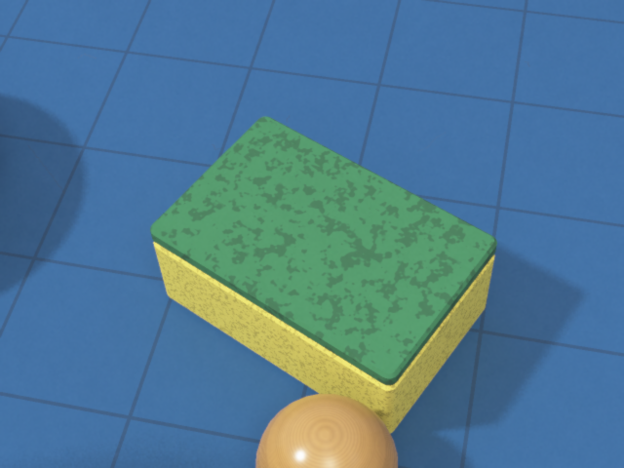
Tell me the distance from the viewpoint to the sponge at column 325, row 267. No need to be exact. Don't use digits.
Answer:
Three hundred nine millimetres.
Point column 420, row 233 vs point column 64, row 171, which is nearer the lens?
Answer:
Point column 420, row 233.
Is it the case that point column 387, row 416 is closer to the camera than point column 458, row 201? Return a boolean.
Answer:
True
